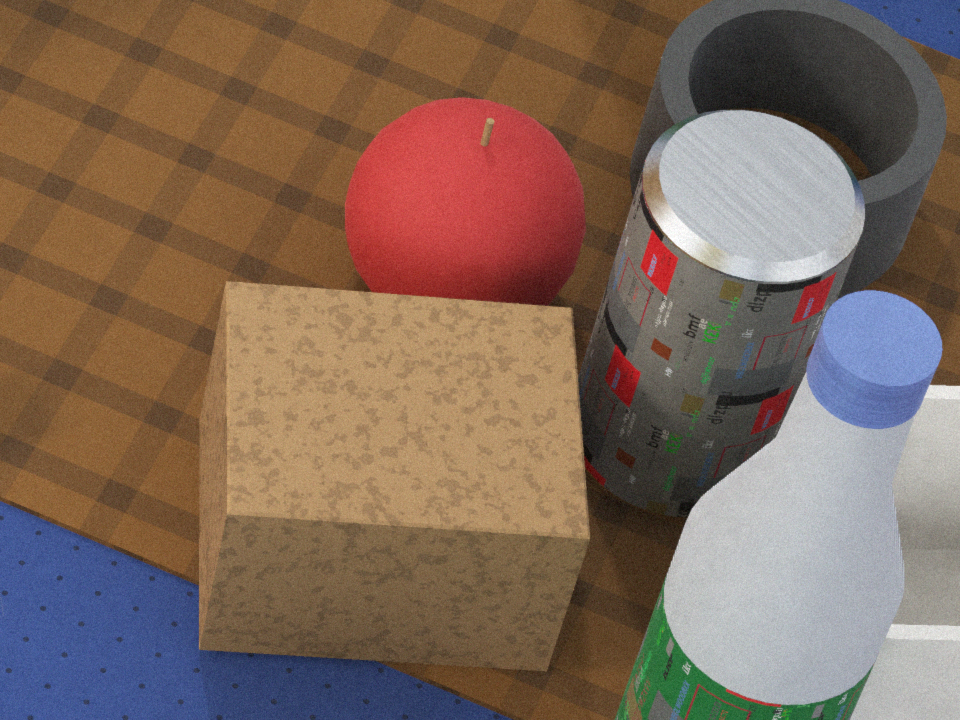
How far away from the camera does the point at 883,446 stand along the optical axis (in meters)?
0.969

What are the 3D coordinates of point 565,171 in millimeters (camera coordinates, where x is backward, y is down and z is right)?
(-1209, -58, 26)

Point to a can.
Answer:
(713, 304)

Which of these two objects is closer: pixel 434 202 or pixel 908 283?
pixel 434 202

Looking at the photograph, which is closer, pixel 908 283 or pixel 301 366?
pixel 301 366

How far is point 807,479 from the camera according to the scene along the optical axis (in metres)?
0.981

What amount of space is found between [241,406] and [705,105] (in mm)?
261

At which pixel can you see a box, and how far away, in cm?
(390, 478), 111.1 cm

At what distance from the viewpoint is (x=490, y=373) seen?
1.142 m

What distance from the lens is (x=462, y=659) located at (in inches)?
45.48

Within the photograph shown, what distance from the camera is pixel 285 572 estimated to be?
3.665 feet

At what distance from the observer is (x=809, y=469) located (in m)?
0.979

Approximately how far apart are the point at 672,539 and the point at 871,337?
0.255 meters

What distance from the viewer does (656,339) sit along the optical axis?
1.148 meters

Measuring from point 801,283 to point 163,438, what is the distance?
0.678 ft

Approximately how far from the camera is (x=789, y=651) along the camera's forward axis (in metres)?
1.009

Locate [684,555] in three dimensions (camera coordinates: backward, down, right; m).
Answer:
(-1.022, 0.051, 0.053)

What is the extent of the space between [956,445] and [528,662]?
0.144 metres
